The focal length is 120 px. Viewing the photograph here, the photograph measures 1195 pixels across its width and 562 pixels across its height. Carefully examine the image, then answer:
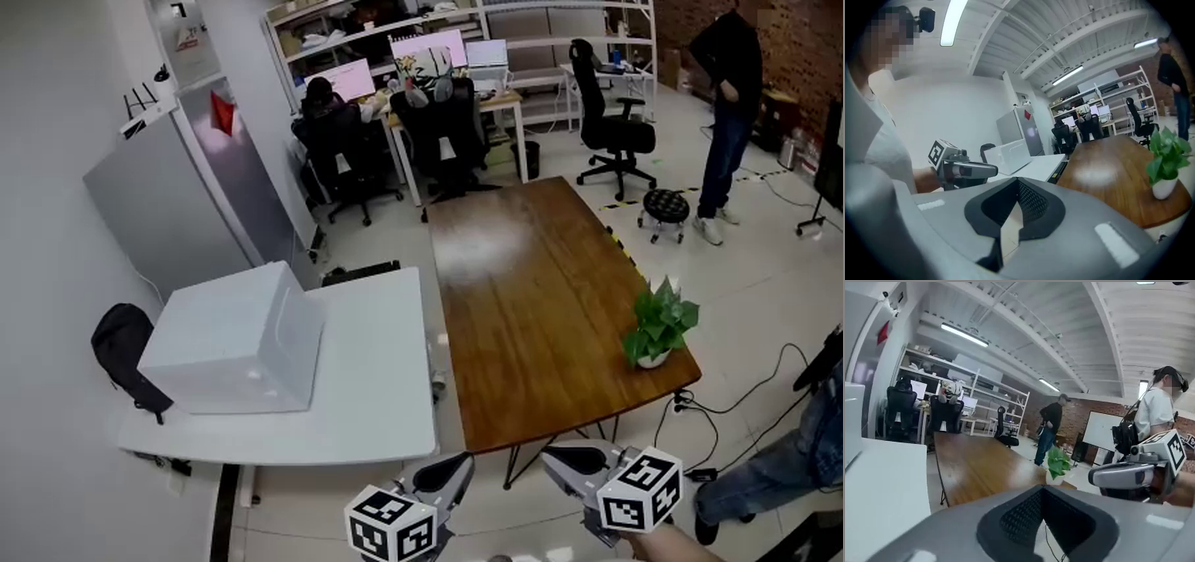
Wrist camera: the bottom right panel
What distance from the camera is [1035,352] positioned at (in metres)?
3.13

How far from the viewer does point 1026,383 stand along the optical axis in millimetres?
4750

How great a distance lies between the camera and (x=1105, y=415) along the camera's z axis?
2443 mm

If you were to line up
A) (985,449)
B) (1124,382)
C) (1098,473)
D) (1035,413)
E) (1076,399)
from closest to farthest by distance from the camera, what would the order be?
(1098,473)
(985,449)
(1124,382)
(1076,399)
(1035,413)

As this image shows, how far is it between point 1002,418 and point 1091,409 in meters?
3.36

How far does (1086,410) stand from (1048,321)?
3.39 meters

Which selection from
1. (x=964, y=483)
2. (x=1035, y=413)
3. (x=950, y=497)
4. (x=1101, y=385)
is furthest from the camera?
(x=1035, y=413)

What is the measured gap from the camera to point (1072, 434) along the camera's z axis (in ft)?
14.19

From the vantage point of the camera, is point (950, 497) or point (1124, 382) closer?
point (950, 497)

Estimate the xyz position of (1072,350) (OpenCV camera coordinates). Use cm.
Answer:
(118.2, -175.8, 241.1)

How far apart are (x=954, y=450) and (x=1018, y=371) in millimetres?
4283

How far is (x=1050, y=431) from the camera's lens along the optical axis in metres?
2.35

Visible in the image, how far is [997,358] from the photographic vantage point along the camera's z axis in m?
3.82

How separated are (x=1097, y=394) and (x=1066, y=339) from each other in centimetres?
285.1

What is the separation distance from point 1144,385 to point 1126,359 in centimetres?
70.9

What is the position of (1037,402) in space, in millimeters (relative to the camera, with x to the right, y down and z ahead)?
(850, -970, 5772)

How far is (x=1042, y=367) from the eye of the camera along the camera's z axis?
392.5cm

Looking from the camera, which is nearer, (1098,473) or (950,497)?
(1098,473)

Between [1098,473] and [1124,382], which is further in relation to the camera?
[1124,382]

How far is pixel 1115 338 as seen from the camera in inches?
53.96

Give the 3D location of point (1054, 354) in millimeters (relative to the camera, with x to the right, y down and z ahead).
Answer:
(814, -1743, 2679)

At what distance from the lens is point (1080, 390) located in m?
4.46

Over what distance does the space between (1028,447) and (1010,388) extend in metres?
2.11
